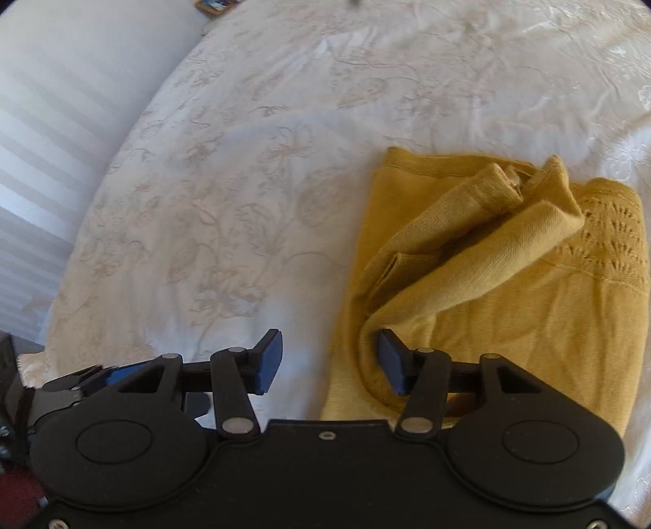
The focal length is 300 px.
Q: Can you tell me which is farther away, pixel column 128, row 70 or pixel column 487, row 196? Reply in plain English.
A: As for pixel column 128, row 70 and pixel column 487, row 196, the farther away is pixel column 128, row 70.
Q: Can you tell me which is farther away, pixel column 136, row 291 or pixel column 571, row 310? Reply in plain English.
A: As for pixel column 136, row 291 and pixel column 571, row 310, the farther away is pixel column 136, row 291.
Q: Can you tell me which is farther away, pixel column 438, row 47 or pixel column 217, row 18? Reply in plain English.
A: As for pixel column 438, row 47 and pixel column 217, row 18, the farther away is pixel column 217, row 18.
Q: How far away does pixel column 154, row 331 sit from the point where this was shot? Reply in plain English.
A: Relative to the camera, pixel column 154, row 331 sits at a depth of 29.9 cm.
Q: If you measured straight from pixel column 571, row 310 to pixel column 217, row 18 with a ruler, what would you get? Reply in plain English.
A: The straight-line distance between pixel column 571, row 310 and pixel column 217, row 18 is 178.1 cm.
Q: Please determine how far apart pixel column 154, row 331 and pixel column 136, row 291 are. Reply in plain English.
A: The distance separating pixel column 154, row 331 and pixel column 136, row 291 is roughly 7.8 cm.
